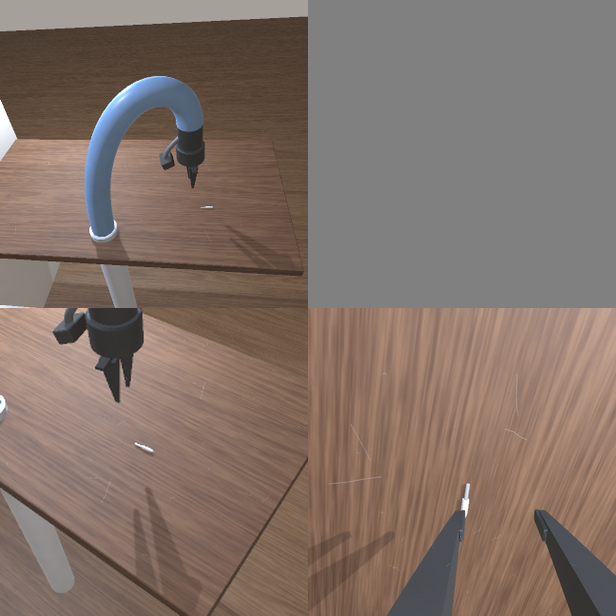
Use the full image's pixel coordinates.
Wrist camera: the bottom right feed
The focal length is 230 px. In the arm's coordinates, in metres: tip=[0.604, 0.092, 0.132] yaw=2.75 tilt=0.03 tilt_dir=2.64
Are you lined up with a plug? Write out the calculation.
Plug: pixel (465, 499)
Going straight down, the gripper lands at: (487, 457)
Gap right in the picture ≈ -0.023 m
Gap up in the picture ≈ -0.043 m
Picture right, in the arm's axes = (cos(yaw), sin(yaw)) = (cos(2.75), sin(2.75)) = (-0.924, 0.382)
Picture up, in the arm's axes = (-sin(yaw), cos(yaw)) = (-0.382, -0.924)
Move = gap right × picture right + gap up × picture up = -0.023 × (-0.924, 0.382) + (-0.043) × (-0.382, -0.924) = (0.038, 0.031) m
New position = tip + move = (0.604, 0.092) + (0.038, 0.031) = (0.642, 0.123) m
Length of the move = √(0.038² + 0.031²) = 0.049 m
Lined up (within 0.02 m)? 0.049 ≥ 0.02, so no
